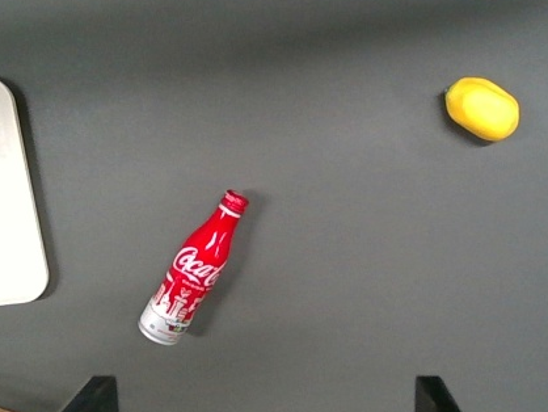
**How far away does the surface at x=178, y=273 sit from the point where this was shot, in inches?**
Roughly 22.5in.

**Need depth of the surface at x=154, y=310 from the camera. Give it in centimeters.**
58.5cm from the camera.

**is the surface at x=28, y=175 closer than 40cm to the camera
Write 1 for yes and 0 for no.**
0

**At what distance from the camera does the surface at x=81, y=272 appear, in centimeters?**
Estimated at 61.5cm.

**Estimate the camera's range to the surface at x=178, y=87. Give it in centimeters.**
57.9cm or so.

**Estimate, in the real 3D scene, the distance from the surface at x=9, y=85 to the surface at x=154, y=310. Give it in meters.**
Best guess: 0.307m.

